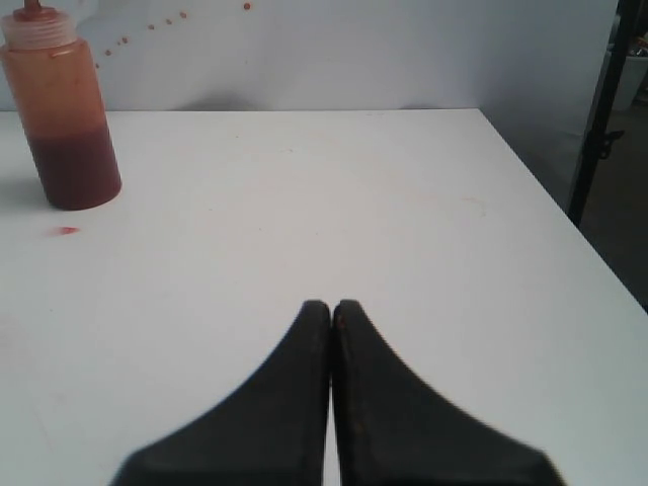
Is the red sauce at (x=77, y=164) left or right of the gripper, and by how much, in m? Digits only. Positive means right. -0.21
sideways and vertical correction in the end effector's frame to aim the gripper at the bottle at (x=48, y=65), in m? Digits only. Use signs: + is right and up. -0.21, 0.05
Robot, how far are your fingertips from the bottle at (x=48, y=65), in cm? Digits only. 37
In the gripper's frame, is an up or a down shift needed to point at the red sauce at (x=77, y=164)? down
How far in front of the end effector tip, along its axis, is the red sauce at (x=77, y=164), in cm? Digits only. 32
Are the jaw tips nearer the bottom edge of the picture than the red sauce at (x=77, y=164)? yes
